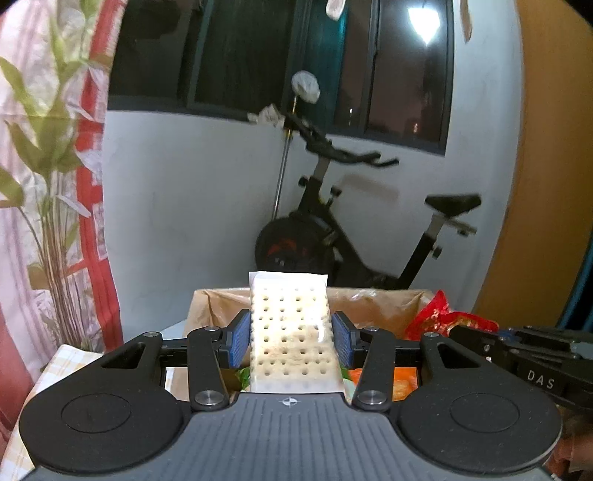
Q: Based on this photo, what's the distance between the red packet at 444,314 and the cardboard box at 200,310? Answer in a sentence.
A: My estimate is 8.8 inches.
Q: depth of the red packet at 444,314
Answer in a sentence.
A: The camera is 7.5 inches from the red packet at 444,314.
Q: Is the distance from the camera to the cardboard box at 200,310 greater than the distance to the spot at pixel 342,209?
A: No
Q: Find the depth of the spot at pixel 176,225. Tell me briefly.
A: Estimated at 43.0 inches.
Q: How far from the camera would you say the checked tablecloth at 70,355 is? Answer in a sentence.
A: It's roughly 14.4 inches from the lens.
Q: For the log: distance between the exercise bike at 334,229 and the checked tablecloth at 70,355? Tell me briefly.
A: Best guess: 43.7 inches.
